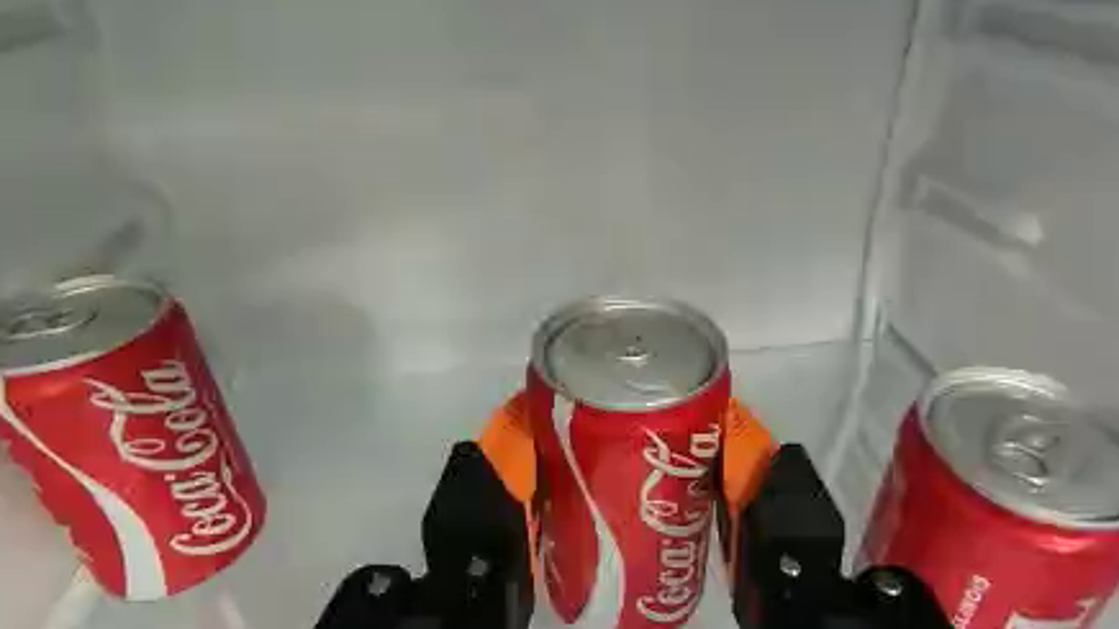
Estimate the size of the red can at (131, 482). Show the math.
Actual size ≈ 11.1 cm
Opposite edges: (49, 289), (178, 591)
Size in pixels = √((178 − 49)² + (591 − 289)²) = 328 px
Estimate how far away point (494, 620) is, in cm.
11.5
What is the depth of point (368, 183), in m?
0.296
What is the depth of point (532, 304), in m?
0.343
